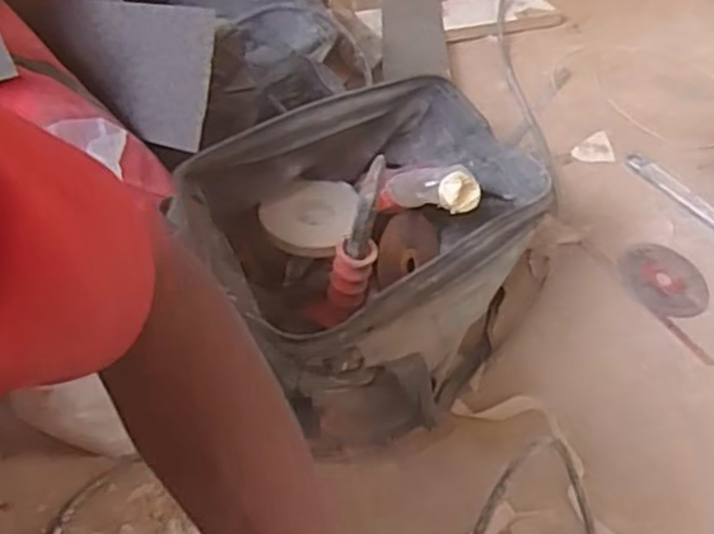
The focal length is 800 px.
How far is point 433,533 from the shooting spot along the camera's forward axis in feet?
2.08

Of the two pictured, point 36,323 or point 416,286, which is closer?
point 36,323

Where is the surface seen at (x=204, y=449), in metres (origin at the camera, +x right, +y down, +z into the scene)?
(-0.069, 0.082, 0.360)

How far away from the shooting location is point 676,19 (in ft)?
3.93

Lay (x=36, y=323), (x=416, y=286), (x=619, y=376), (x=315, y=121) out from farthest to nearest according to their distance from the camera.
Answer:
(x=619, y=376) > (x=315, y=121) > (x=416, y=286) > (x=36, y=323)

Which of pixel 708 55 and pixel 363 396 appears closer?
pixel 363 396

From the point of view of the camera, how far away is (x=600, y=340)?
2.550ft

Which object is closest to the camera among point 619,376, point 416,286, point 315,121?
point 416,286

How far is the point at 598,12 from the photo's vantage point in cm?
119.8

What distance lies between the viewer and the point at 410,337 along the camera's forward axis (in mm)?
618

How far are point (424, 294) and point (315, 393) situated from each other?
11.4 cm

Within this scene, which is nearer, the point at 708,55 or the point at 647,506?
the point at 647,506

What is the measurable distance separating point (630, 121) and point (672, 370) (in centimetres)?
38.2

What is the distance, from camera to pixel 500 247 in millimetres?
672

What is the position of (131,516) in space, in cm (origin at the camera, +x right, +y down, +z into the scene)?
(-17.1, 19.0, 60.8)

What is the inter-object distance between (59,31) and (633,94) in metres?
0.72

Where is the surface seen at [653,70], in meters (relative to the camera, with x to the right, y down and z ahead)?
(0.415, -0.275, 1.106)

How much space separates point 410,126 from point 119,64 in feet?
0.94

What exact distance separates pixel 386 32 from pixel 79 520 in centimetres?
75.4

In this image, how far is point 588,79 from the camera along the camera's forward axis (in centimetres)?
106.7

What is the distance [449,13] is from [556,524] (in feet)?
2.44

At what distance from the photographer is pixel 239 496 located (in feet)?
1.14

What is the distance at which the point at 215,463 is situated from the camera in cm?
35.7
